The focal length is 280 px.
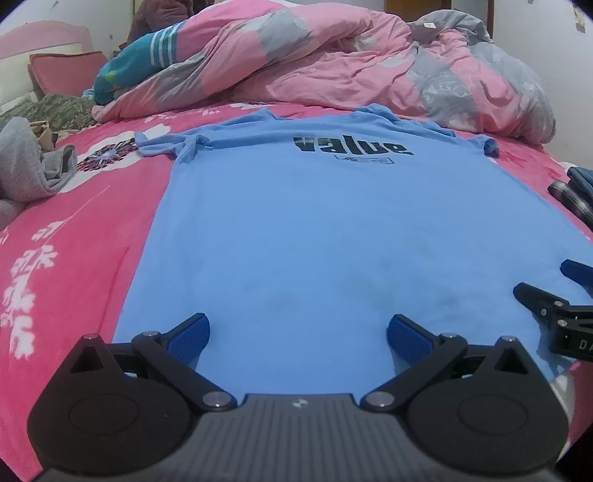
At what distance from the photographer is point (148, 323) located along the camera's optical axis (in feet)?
0.447

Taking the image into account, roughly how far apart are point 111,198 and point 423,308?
321 mm

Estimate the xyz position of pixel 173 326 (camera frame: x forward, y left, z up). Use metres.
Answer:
(0.139, 0.069, -0.040)

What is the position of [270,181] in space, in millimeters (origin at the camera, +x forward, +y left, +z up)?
(274, 28, 74)

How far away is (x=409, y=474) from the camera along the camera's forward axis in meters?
0.036

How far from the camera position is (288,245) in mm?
194

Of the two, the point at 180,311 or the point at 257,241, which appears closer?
the point at 180,311

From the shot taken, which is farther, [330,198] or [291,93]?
[291,93]

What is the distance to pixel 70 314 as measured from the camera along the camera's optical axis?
0.136 m

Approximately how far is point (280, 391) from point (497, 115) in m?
0.779

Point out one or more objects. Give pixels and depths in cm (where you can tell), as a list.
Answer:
- grey garment [26, 163]
- pink bedspread [85, 222]: 21.9 cm
- blue shirt [315, 230]: 20.9 cm

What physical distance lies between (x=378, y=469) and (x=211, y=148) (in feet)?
1.280

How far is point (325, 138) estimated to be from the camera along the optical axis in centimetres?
38.9

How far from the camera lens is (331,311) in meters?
0.152

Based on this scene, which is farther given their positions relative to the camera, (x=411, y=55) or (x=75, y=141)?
(x=411, y=55)

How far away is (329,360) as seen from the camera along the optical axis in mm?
129

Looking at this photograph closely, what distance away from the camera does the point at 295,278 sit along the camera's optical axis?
0.171m

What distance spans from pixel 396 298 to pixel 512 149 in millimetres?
650
